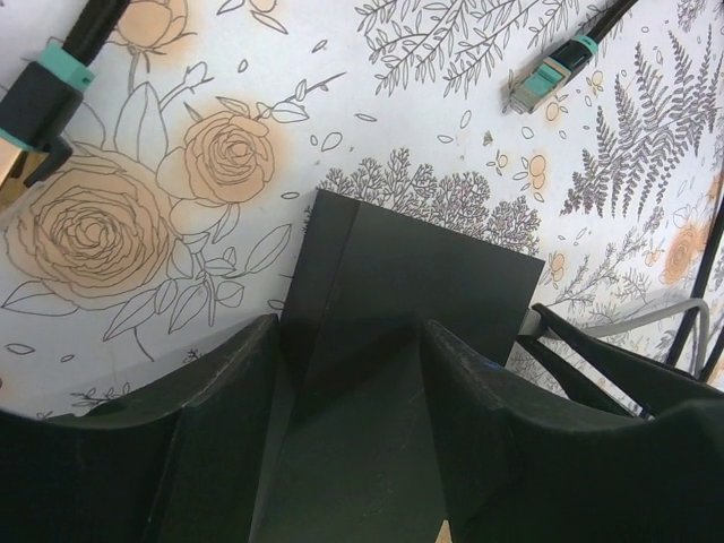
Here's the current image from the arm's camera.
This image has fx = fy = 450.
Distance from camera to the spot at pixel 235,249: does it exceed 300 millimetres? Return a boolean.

False

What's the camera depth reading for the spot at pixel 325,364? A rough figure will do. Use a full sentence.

The camera sees the spot at pixel 325,364 at a depth of 137 millimetres.

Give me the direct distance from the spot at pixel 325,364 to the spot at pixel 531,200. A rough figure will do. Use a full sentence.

In the real scene, the spot at pixel 325,364 and the spot at pixel 531,200 are separated by 131 millimetres, point to point.

